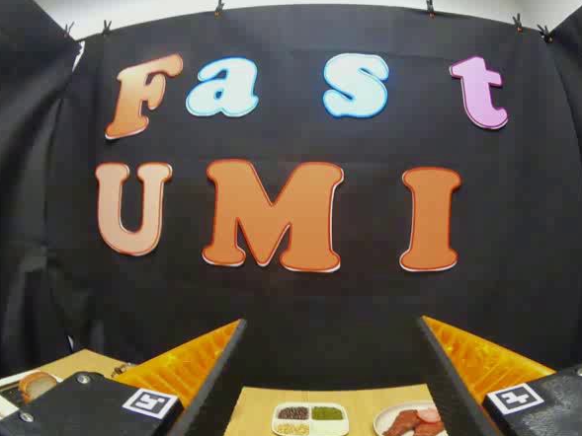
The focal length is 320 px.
Question: Say the depth of the surface at (115,160). Measure in mm. A rough figure will do. Write numbers in words.
Answer: Nine hundred seven millimetres.

Question: Say the depth of the surface at (321,78). Measure in mm. A rough figure will do. Write numbers in words.
Answer: Eight hundred thirty-six millimetres.

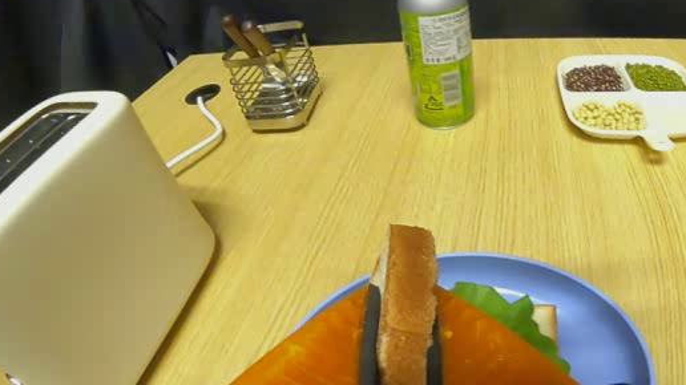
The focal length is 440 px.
Question: Say the depth of the blue plate @ (609,344). Measure in mm. A rough figure will do. Write numbers in words.
Answer: Two hundred two millimetres.

Question: Say the depth of the surface at (161,251). Measure in mm. A rough figure will do. Write numbers in words.
Answer: Two hundred seventy millimetres.

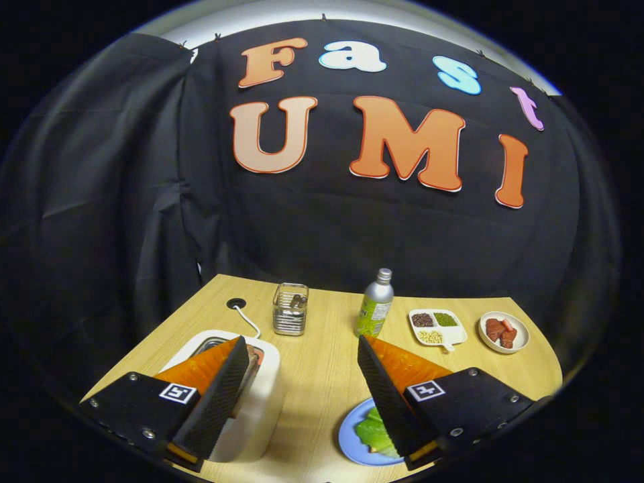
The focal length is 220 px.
Question: Say the depth of the bottle @ (375,303). Measure in mm. A rough figure will do. Write numbers in words.
Answer: Four hundred six millimetres.

Question: Say the depth of the white toaster @ (261,402). Measure in mm. A rough figure will do. Write numbers in words.
Answer: One hundred forty-three millimetres.

